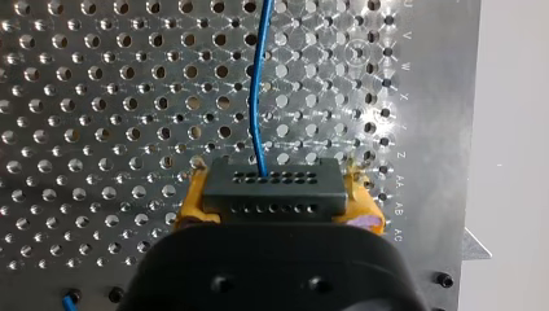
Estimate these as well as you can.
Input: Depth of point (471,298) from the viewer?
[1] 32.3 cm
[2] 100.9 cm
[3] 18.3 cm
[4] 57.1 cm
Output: [1]
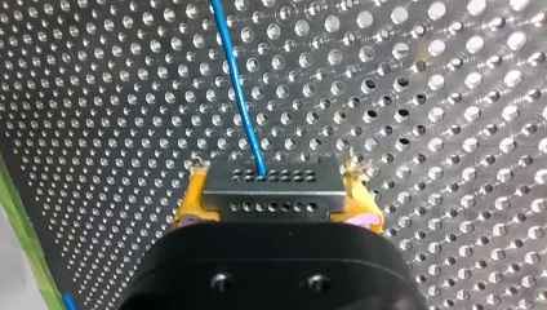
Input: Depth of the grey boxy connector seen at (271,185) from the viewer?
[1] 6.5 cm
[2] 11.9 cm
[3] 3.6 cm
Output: [2]
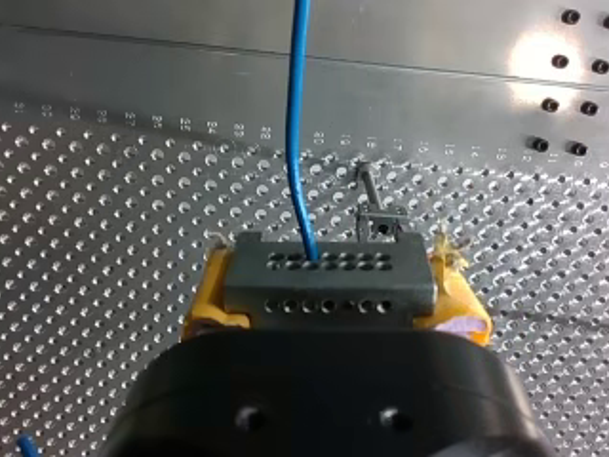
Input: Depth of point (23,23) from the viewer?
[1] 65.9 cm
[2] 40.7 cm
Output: [2]
